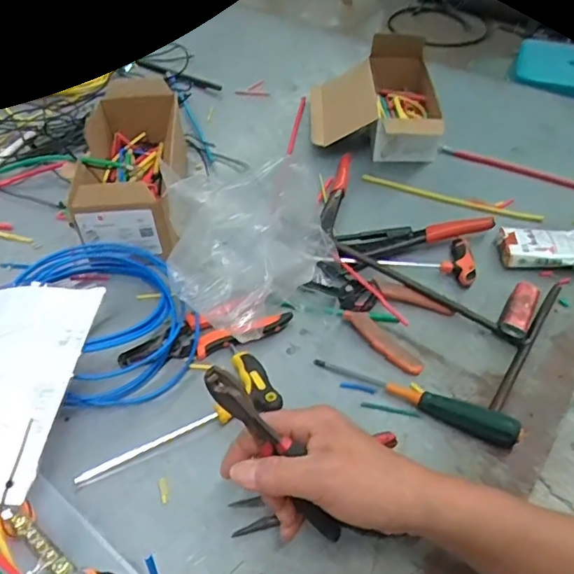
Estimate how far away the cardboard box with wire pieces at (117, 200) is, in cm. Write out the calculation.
Edges: (145, 77), (117, 242)
Real span across the view ~ 20.2 cm
Span in pixels = sqrt((145 - 117)**2 + (242 - 77)**2) = 167 px
Focal length ~ 560 px
Distance = focal length * real span / span in pixels = 560 * 20.2 / 167 = 67.7 cm
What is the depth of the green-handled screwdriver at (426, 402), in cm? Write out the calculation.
Edges: (314, 360), (514, 444)
Real span across the view ~ 19.9 cm
Span in pixels = sqrt((514 - 314)**2 + (444 - 360)**2) = 217 px
Distance = focal length * real span / span in pixels = 560 * 19.9 / 217 = 51.4 cm
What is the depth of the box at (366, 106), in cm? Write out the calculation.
Edges: (309, 101), (439, 101)
Real span across the view ~ 18.7 cm
Span in pixels = 439 - 309 = 130 px
Distance = focal length * real span / span in pixels = 560 * 18.7 / 130 = 80.6 cm
